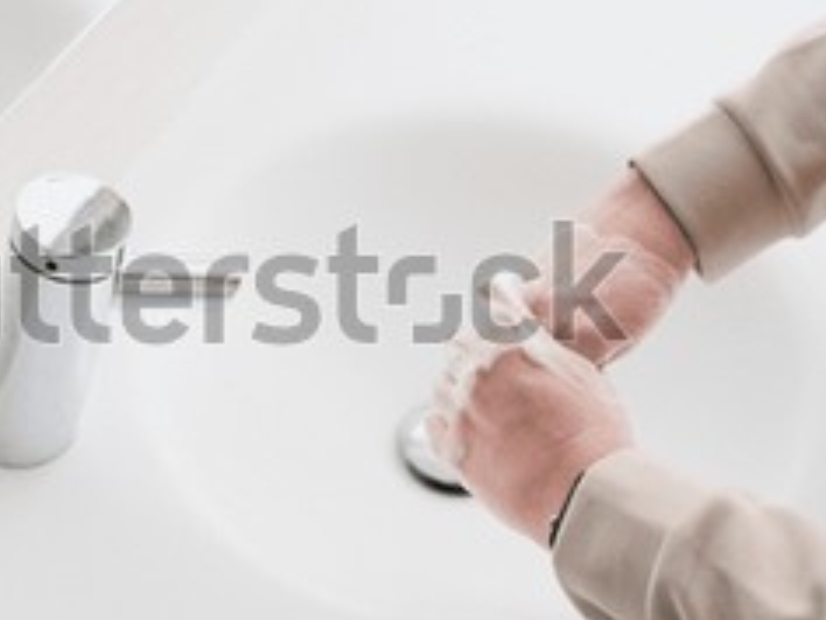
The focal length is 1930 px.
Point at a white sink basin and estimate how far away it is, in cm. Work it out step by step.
Location: (355, 394)
Endpoints: (138, 366), (803, 366)
Size in the image = 803 - 138 = 665 px
Actual size ≈ 39.1 cm
Depth = focal length * actual size / size in the image = 1930 * 39.1 / 665 = 113.5 cm
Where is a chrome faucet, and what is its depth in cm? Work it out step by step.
Location: (50, 320)
Endpoints: (12, 467), (85, 176)
Size in the image = sqrt((85 - 12)^2 + (467 - 176)^2) = 300 px
Actual size ≈ 14.2 cm
Depth = focal length * actual size / size in the image = 1930 * 14.2 / 300 = 91.4 cm
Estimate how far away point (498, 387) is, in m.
0.99
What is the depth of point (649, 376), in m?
1.17
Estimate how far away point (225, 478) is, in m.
1.06
